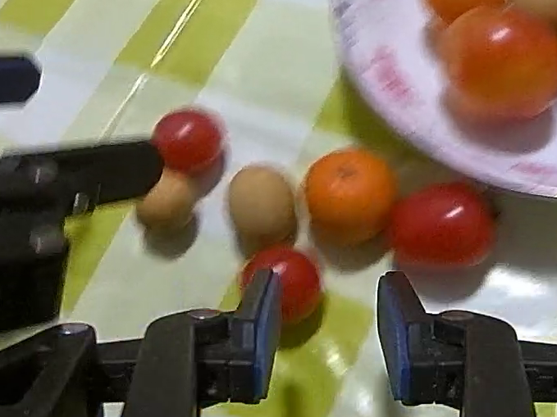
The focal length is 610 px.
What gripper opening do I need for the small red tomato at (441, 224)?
3.5 centimetres or so.

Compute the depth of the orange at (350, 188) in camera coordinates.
Estimated at 20.8 centimetres.

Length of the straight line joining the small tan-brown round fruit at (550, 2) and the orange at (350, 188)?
It comes to 10.5 centimetres.

